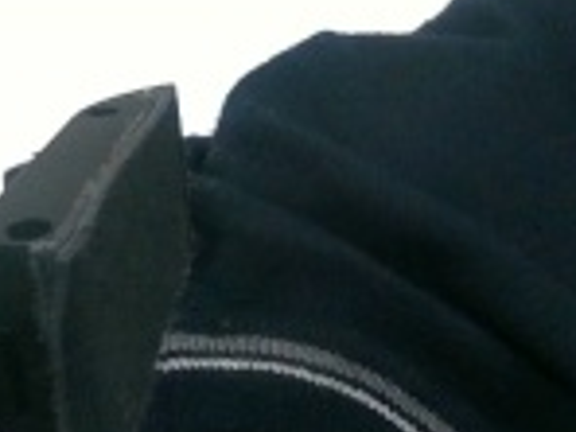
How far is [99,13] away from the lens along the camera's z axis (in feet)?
1.039

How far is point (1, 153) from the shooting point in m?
0.281

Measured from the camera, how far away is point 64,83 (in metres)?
0.298

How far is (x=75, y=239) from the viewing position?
0.084m

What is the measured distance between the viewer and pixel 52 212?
8.8 centimetres

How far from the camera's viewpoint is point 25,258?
8.1 cm

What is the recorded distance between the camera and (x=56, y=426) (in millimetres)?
86

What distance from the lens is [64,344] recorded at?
8.4 centimetres

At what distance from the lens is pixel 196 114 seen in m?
0.285
